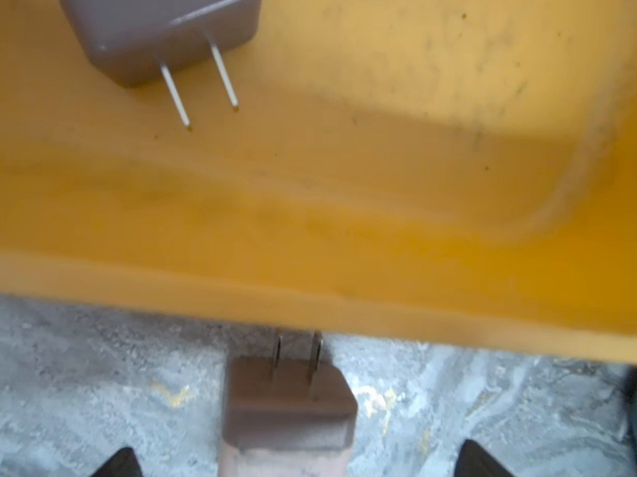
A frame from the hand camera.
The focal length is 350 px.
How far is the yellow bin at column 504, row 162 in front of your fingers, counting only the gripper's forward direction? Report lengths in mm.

57 millimeters

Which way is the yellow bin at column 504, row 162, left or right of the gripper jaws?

Right

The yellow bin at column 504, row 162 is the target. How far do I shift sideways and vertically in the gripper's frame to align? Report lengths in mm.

70 millimeters to the right and 62 millimeters up

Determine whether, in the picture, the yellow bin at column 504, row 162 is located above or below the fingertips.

Above

